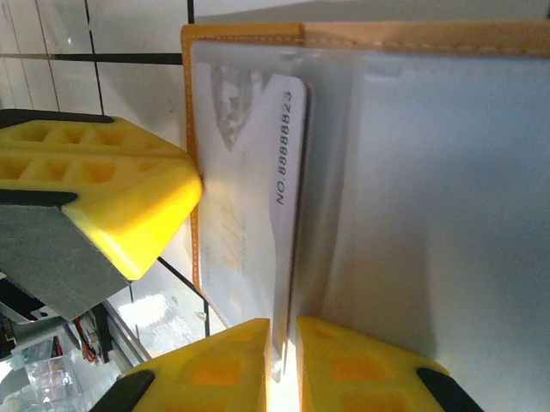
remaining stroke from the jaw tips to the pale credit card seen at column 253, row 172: 2 cm.
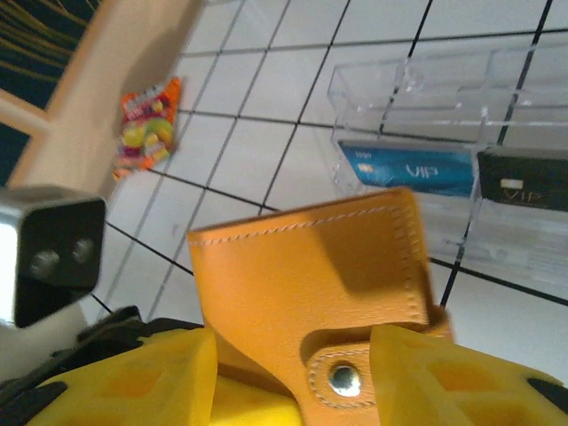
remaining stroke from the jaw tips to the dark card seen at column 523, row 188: 12 cm.
